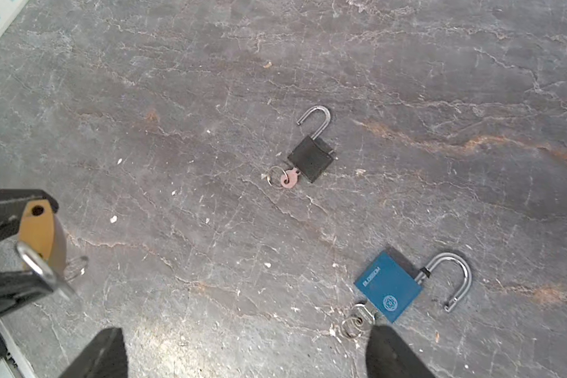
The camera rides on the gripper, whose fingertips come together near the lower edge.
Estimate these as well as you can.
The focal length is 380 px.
the padlock near <310, 157> distance (gripper tips): 25.5 cm
